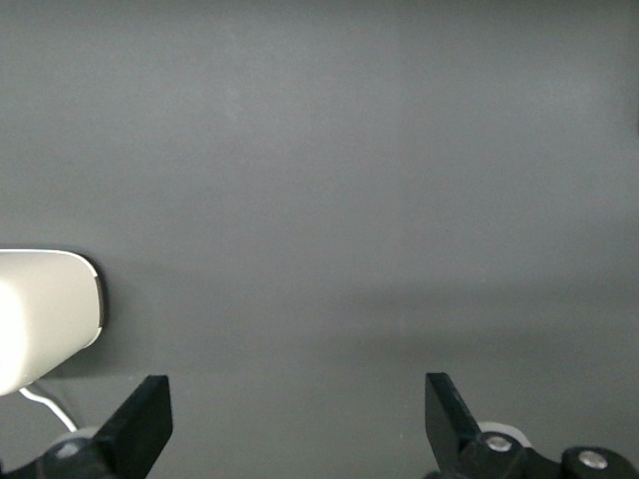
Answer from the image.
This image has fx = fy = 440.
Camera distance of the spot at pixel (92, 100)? approximately 22.1 inches
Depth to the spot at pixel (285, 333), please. approximately 23.6 inches
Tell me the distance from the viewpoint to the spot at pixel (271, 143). approximately 22.2 inches
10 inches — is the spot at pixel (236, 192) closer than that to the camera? no
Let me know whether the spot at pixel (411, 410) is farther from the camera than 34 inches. no
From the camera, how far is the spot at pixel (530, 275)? approximately 22.8 inches
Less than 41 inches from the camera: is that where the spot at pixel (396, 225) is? yes
